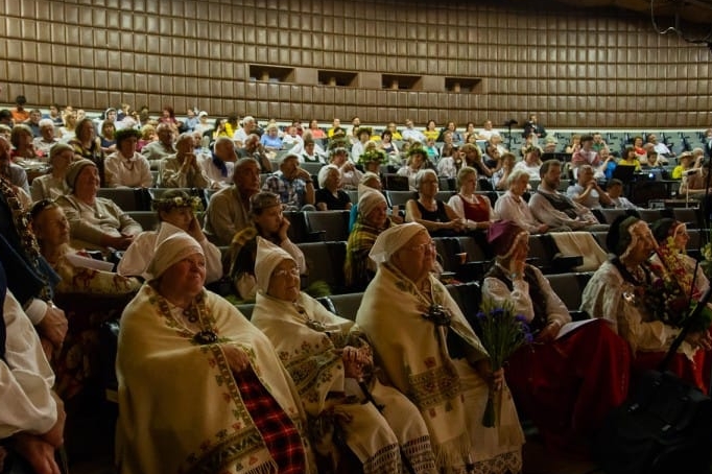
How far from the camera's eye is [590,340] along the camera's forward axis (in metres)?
3.30

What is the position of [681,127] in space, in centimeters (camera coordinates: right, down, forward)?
(828, -275, 1733)

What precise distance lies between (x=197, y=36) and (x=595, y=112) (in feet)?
34.1

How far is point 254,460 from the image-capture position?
74.8 inches

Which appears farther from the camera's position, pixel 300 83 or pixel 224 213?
pixel 300 83

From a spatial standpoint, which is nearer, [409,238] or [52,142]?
[409,238]

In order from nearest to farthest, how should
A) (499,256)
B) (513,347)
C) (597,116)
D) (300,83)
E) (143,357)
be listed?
1. (143,357)
2. (513,347)
3. (499,256)
4. (300,83)
5. (597,116)

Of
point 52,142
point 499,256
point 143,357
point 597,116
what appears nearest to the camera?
point 143,357

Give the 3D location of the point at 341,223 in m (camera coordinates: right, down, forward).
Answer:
(-0.13, -0.10, 5.20)

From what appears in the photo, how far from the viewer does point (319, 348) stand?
2.45 metres

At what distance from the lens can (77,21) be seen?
1199 centimetres

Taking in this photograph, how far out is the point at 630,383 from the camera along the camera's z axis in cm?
342

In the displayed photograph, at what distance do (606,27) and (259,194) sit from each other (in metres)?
16.2

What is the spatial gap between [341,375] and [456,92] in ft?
47.8

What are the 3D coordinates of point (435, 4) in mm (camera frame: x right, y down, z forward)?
(1871, -5650, 15923)

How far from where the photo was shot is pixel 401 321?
8.87 feet

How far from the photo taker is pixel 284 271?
2606 millimetres

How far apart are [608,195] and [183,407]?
21.6 ft

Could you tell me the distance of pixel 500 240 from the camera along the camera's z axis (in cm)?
368

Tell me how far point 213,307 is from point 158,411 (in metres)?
0.47

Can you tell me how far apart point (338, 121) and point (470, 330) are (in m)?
11.5

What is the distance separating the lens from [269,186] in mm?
5413

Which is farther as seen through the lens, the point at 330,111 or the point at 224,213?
the point at 330,111
